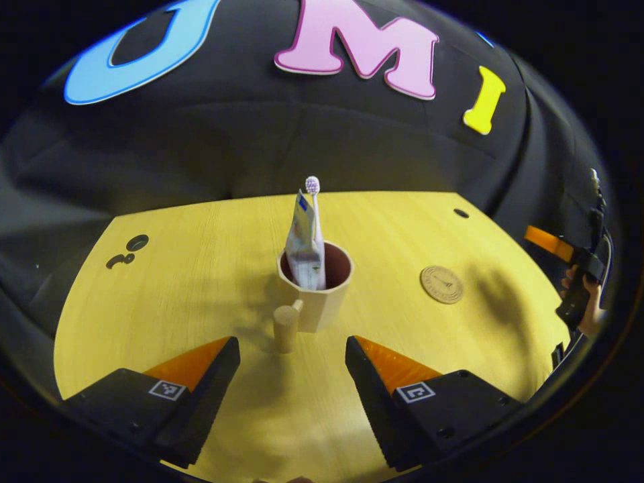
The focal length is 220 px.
which one is more distant the cup at x=315, y=297 or the point at x=280, y=208
[a] the point at x=280, y=208
[b] the cup at x=315, y=297
Answer: [a]
Estimate the distance from the camera to the point at x=160, y=188.
[a] 335 millimetres
[b] 180 millimetres
[c] 1169 millimetres
[d] 626 millimetres
Answer: [a]
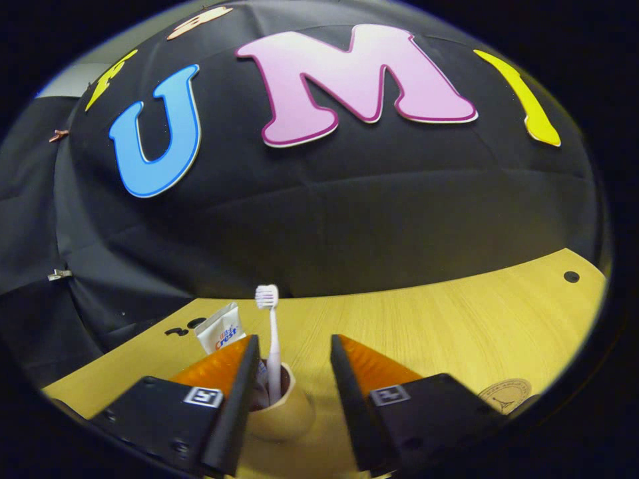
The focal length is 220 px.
Estimate the distance from the camera to the point at x=159, y=307.
[a] 901 millimetres
[b] 488 millimetres
Answer: [b]
